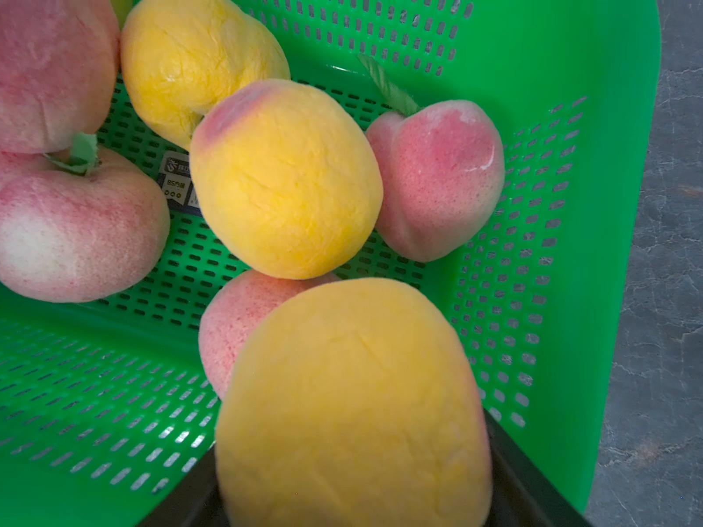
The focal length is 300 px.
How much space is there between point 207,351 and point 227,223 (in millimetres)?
57

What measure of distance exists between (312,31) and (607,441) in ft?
1.00

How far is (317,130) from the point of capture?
9.7 centimetres

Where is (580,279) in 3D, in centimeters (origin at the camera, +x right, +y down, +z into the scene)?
(8.4, 0.5, 10.6)

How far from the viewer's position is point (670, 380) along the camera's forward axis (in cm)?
19.2

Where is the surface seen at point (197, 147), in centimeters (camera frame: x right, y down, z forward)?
(-5.5, -3.9, 10.7)

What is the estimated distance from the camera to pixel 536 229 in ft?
0.42

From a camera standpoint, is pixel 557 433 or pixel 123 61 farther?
pixel 123 61

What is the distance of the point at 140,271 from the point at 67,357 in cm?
6.0

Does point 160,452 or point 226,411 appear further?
point 160,452

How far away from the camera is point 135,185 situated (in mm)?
146

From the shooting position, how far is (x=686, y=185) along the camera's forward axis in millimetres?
201

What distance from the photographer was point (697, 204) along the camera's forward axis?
0.658 ft

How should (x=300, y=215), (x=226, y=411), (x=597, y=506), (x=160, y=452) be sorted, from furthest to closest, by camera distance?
1. (x=597, y=506)
2. (x=160, y=452)
3. (x=300, y=215)
4. (x=226, y=411)

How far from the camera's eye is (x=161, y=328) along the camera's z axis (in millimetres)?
191

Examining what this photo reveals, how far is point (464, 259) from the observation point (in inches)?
6.90

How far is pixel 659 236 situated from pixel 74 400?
35.2 centimetres

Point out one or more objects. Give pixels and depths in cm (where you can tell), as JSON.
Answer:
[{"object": "small dark label", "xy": [177, 182], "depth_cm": 19.4}, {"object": "yellow peach", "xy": [353, 401]}]
